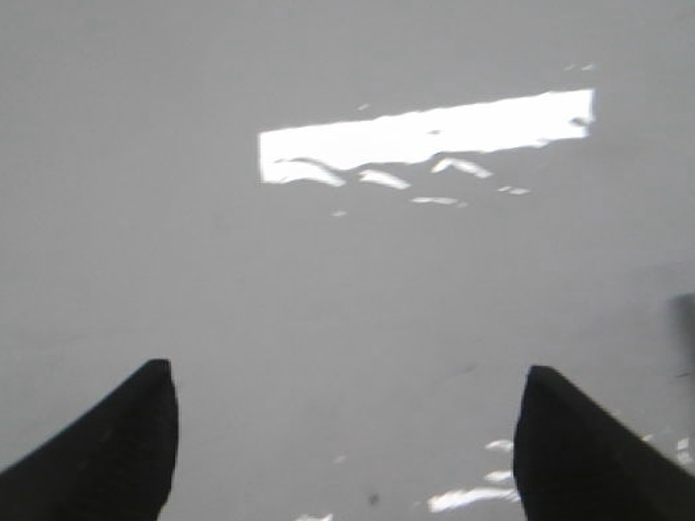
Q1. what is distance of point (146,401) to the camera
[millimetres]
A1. 99

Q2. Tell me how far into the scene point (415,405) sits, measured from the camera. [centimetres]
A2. 18.5

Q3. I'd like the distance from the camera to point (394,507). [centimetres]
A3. 17.6

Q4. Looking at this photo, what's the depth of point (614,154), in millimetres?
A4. 217

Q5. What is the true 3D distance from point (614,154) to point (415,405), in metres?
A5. 0.108

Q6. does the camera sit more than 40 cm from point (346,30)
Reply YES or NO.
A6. NO

